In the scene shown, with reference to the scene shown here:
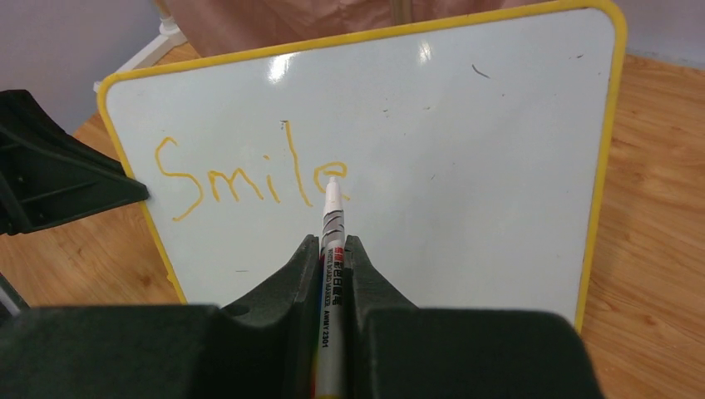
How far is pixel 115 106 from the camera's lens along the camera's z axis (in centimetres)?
25.7

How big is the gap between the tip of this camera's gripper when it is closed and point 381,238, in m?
0.128

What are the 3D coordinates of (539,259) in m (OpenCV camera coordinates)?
(0.142, 0.047, 0.265)

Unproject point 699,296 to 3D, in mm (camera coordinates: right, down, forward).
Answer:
(326, 92, 329)

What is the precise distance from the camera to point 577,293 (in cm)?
27.3

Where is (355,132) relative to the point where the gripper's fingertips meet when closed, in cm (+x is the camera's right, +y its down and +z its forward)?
(1.0, -6.3, 9.3)

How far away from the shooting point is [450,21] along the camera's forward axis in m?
0.208

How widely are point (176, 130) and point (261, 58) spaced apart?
0.280 feet

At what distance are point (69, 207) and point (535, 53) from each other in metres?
0.341

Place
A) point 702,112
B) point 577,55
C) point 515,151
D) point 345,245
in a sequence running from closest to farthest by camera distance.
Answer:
1. point 345,245
2. point 577,55
3. point 515,151
4. point 702,112

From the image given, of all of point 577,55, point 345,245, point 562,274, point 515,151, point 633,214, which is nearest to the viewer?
point 345,245

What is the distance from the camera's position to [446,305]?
290mm

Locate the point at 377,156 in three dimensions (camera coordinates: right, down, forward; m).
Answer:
(0.020, -0.028, 0.247)

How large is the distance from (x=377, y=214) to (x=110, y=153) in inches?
20.28

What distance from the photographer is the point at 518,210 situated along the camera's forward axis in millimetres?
251

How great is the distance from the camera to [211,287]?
31.7cm

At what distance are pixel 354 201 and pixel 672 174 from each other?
37.1cm

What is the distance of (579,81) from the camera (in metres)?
0.212

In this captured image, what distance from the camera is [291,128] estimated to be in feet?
0.810

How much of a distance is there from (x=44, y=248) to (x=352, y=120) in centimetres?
52.9

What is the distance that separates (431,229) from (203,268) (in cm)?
19.7

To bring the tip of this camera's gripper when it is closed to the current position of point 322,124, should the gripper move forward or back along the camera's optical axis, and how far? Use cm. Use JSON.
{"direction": "forward", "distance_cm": 9.3}

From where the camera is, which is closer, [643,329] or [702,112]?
[643,329]

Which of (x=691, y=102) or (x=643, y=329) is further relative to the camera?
(x=691, y=102)

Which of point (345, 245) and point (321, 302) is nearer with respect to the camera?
point (321, 302)

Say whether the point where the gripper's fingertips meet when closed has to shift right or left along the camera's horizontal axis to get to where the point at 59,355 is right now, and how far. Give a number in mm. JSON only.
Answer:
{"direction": "left", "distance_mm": 20}

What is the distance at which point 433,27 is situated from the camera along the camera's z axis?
0.689ft
